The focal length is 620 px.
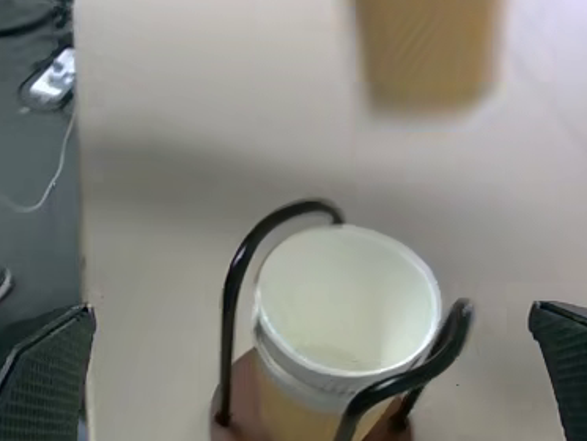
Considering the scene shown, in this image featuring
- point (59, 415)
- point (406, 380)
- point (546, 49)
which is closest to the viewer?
point (59, 415)

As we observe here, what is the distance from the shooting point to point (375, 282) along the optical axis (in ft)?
0.834

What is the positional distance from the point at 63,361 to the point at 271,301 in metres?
0.167

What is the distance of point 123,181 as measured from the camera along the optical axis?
0.437 metres

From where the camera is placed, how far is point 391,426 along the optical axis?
31.9 cm

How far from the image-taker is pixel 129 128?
48.0 centimetres

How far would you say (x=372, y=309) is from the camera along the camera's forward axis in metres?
0.256

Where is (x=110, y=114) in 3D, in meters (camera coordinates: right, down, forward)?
(-0.146, -0.084, 0.490)

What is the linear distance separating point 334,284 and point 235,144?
244 millimetres

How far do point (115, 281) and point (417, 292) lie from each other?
20.5 centimetres

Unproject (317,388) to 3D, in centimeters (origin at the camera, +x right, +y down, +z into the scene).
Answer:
(0.9, 6.4, 23.4)

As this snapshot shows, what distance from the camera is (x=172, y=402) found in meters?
0.323

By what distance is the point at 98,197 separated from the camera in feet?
1.390

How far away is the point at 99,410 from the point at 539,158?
38.3 cm

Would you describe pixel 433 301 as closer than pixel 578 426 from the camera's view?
No

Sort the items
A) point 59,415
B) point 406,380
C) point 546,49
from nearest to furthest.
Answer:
point 59,415 → point 406,380 → point 546,49

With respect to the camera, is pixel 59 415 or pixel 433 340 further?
pixel 433 340

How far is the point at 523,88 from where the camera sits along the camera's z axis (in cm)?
57.7

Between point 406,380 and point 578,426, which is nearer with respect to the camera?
point 578,426

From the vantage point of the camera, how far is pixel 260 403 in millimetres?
301

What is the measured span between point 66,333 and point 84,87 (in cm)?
46.3

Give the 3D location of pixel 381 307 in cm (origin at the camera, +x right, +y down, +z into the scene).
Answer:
(3.6, 3.6, 25.4)

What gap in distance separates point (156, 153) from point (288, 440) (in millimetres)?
255
